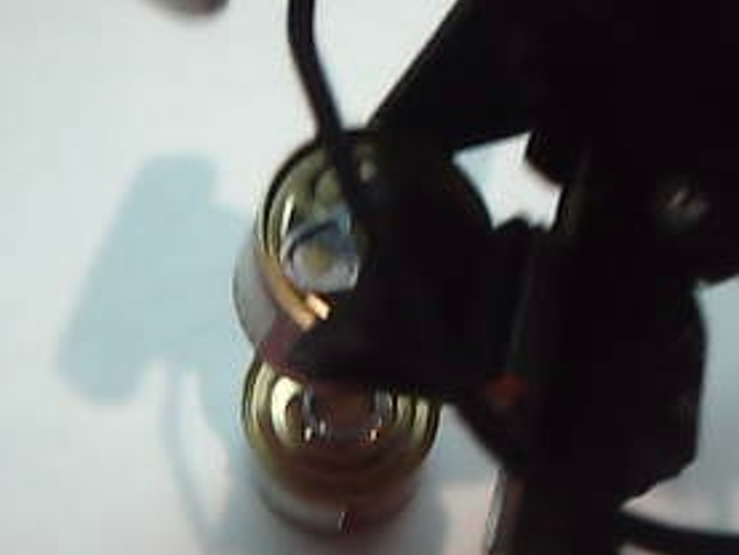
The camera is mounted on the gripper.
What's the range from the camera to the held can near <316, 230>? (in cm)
25.9cm
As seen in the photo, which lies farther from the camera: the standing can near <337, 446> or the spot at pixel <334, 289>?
the standing can near <337, 446>
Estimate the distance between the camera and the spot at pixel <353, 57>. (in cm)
42.4cm
